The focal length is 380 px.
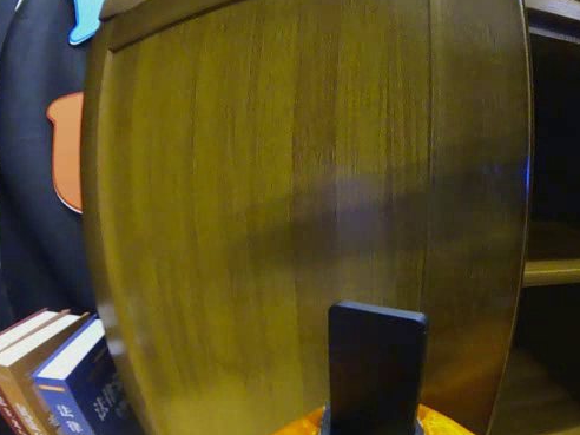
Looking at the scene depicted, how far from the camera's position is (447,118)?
0.387 feet

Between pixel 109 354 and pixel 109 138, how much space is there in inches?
11.28

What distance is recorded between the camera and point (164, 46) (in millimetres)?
181

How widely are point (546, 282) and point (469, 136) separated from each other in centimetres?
18.3

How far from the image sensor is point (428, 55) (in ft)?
0.383

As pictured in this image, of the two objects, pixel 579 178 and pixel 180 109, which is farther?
pixel 579 178

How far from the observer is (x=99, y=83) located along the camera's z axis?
0.682 feet

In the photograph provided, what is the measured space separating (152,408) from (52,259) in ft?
1.979

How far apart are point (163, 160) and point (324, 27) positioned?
11.2 cm

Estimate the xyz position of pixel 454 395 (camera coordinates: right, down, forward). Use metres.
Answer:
(0.065, 0.085, 0.129)

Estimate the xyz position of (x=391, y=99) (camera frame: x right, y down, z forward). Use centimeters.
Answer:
(3.4, -4.9, 12.6)

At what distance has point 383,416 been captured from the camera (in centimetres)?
9.8

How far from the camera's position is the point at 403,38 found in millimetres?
120

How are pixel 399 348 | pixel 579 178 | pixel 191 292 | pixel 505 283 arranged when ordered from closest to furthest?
pixel 399 348
pixel 505 283
pixel 191 292
pixel 579 178

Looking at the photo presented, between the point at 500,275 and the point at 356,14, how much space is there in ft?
0.409

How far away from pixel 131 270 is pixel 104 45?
0.168 meters

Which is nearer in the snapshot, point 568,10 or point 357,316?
point 357,316

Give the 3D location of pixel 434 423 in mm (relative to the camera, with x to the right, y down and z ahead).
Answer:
(45, 79, 102)

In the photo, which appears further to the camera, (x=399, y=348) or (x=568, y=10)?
(x=568, y=10)

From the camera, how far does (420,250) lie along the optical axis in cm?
12.9

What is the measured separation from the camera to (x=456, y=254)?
0.123 metres

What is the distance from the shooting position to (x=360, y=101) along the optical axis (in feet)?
0.428

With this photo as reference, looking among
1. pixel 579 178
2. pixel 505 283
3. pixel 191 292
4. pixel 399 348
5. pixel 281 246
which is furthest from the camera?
pixel 579 178
